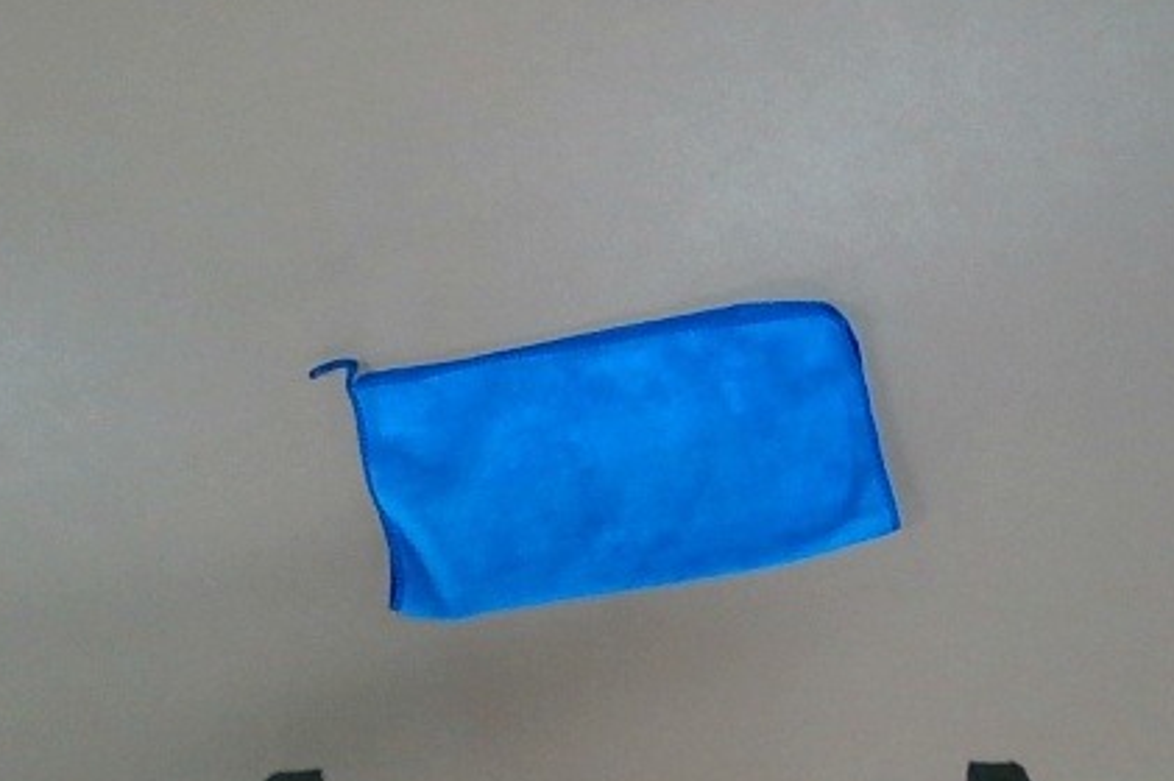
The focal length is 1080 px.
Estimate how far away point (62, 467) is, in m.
0.61
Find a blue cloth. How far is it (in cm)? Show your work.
Pixel: (698, 444)
Edge pixels: (372, 493), (868, 412)
Apparent span = sqrt((868 - 372)^2 + (493 - 412)^2) = 503 px
True span: about 28.7 cm
Distance = focal length * true span / apparent span = 1080 * 28.7 / 503 = 61.6 cm
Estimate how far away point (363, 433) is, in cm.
61.4
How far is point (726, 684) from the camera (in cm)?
63.6
